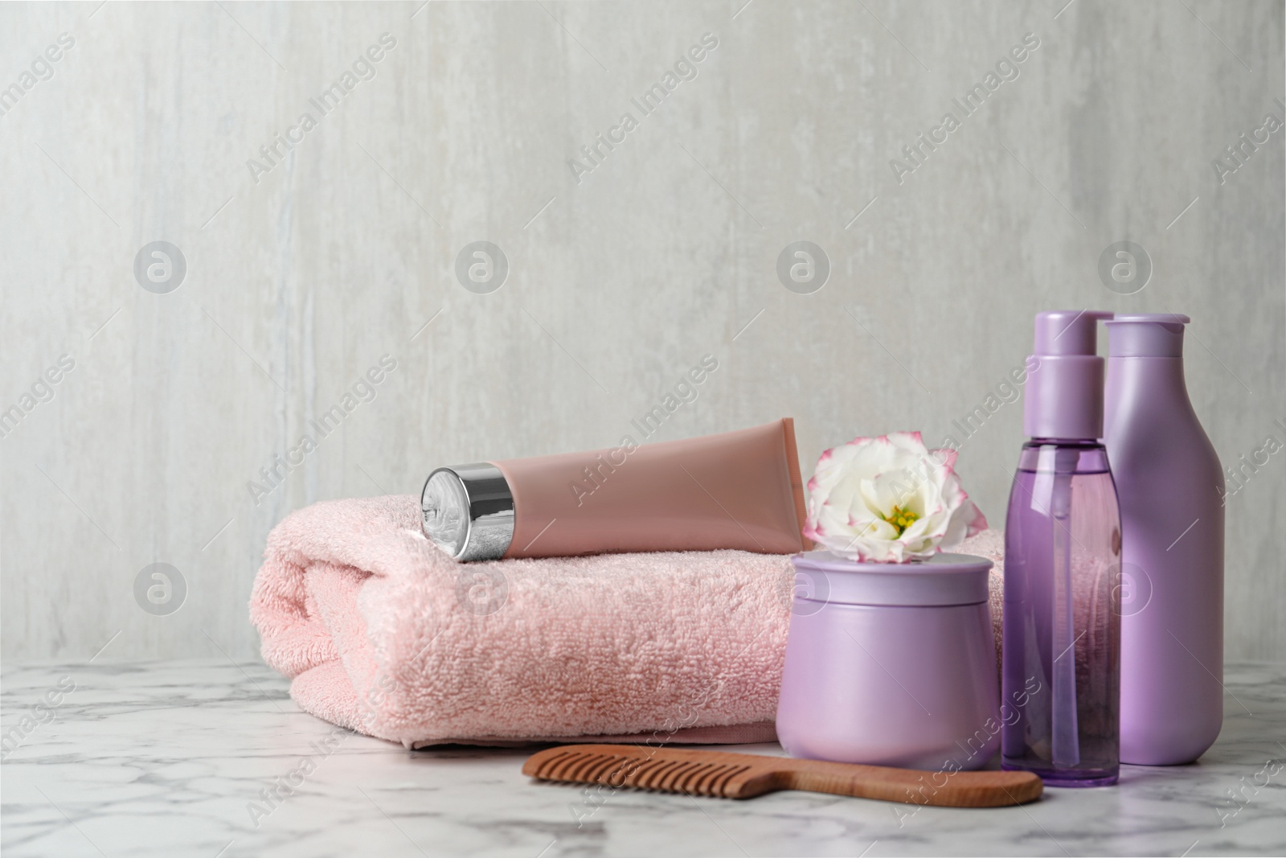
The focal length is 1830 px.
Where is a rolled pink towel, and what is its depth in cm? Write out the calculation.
Position in the image: (518, 634)
Opposite edges: (251, 609), (981, 552)
Size in the image = sqrt((981 - 251)^2 + (609 - 552)^2) = 732 px
True size ≈ 27.7 cm
Distance from the camera = focal length * true size / size in the image = 1830 * 27.7 / 732 = 69.2 cm
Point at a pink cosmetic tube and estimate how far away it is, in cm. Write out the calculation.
Position in the image: (625, 498)
Opposite edges: (424, 514), (803, 486)
Size in the image = sqrt((803 - 424)^2 + (514 - 486)^2) = 380 px
True size ≈ 15.5 cm
Distance from the camera = focal length * true size / size in the image = 1830 * 15.5 / 380 = 74.6 cm
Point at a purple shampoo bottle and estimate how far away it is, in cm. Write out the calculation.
Position in the image: (1062, 570)
Opposite edges: (1058, 782), (1066, 311)
Size in the image = sqrt((1066 - 1058)^2 + (782 - 311)^2) = 471 px
True size ≈ 16.5 cm
Distance from the camera = focal length * true size / size in the image = 1830 * 16.5 / 471 = 64.1 cm
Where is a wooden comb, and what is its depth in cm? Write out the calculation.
Position in the image: (773, 776)
Opposite edges: (526, 765), (1039, 791)
Size in the image = sqrt((1039 - 526)^2 + (791 - 765)^2) = 514 px
True size ≈ 17.9 cm
Distance from the camera = focal length * true size / size in the image = 1830 * 17.9 / 514 = 63.7 cm
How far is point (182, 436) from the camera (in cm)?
96.3
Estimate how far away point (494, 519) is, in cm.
70.4
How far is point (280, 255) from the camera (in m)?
0.969
